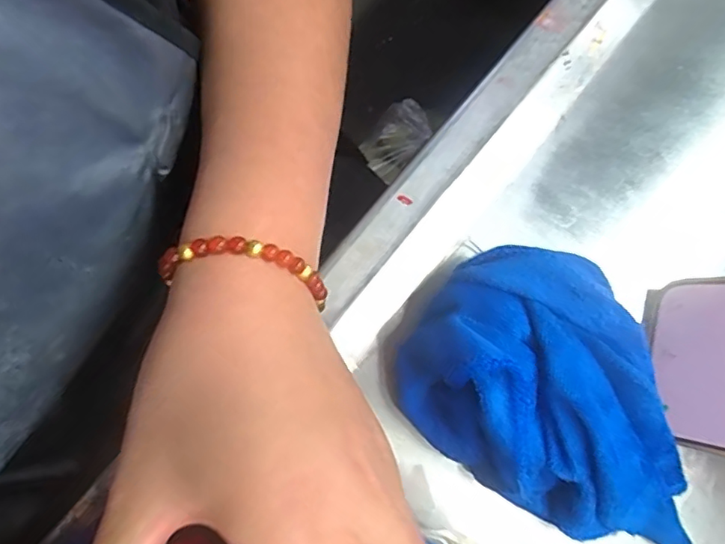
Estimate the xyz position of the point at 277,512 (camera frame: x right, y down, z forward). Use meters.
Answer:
(-0.022, 0.062, 0.144)

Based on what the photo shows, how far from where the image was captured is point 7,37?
163 millimetres

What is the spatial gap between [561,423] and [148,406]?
0.154m

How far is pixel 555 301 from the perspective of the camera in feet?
0.739

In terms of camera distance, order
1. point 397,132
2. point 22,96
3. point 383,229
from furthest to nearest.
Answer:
point 397,132, point 383,229, point 22,96

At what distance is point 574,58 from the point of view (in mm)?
294

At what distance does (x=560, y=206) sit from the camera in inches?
11.10

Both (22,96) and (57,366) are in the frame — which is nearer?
(22,96)

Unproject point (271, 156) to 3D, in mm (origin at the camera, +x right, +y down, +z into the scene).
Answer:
(-34, -44, 209)

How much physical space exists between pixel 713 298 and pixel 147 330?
0.925 feet

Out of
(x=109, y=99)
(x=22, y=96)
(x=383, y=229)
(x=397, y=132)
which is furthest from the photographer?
(x=397, y=132)

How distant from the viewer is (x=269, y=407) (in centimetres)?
15.8

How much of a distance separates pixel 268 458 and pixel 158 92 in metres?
0.138

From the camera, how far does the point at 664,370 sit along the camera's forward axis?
0.250 meters

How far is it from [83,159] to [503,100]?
0.202 metres

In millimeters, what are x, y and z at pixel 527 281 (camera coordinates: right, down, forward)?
(70, 4, 230)

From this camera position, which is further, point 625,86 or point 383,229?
point 625,86

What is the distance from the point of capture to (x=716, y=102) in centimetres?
28.8

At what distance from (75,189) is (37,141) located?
20mm

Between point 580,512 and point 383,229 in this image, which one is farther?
point 383,229

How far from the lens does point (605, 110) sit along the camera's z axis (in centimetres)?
29.8

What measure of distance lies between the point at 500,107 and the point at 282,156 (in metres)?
0.135

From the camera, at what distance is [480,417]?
0.220 metres
